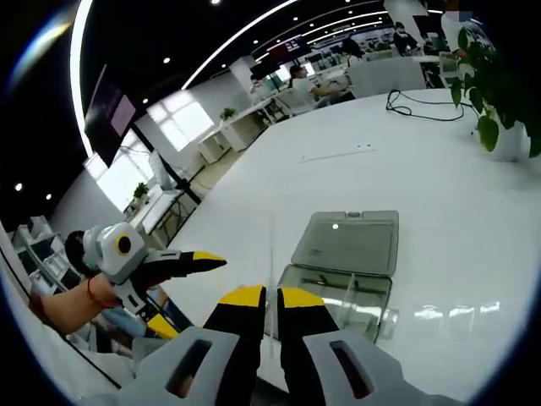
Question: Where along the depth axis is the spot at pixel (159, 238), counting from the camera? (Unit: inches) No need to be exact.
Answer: ~74 in

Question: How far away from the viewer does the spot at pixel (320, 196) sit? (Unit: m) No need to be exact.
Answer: ~0.41 m

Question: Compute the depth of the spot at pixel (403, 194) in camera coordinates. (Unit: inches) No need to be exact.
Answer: ~11 in

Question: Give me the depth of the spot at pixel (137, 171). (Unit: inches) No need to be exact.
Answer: ~144 in

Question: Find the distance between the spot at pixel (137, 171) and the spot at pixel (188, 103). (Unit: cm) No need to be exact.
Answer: ~257 cm

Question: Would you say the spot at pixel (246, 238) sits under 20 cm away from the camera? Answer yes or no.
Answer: No

